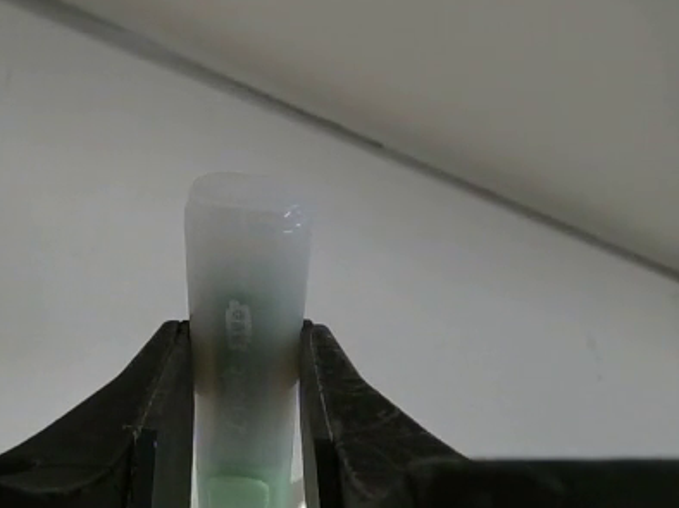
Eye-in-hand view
the surface at x=6, y=140 vs the surface at x=267, y=383 closest:
the surface at x=267, y=383
distance the surface at x=6, y=140 to the surface at x=6, y=371:
152 mm
the surface at x=181, y=133/the surface at x=323, y=333 closer to camera:
the surface at x=323, y=333
depth at the surface at x=578, y=305:
660 mm
estimated depth of the surface at x=116, y=359:
391 mm
estimated depth of the surface at x=6, y=371:
353 mm
